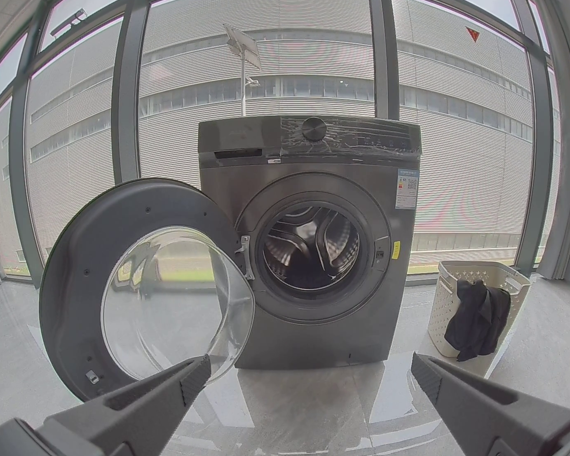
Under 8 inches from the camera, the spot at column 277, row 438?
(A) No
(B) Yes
A

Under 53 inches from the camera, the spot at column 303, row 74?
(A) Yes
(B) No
A

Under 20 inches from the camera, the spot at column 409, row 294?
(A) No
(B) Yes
A

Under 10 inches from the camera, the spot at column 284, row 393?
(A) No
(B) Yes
A

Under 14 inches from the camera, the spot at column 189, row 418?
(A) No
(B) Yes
A

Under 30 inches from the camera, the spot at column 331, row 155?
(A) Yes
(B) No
A

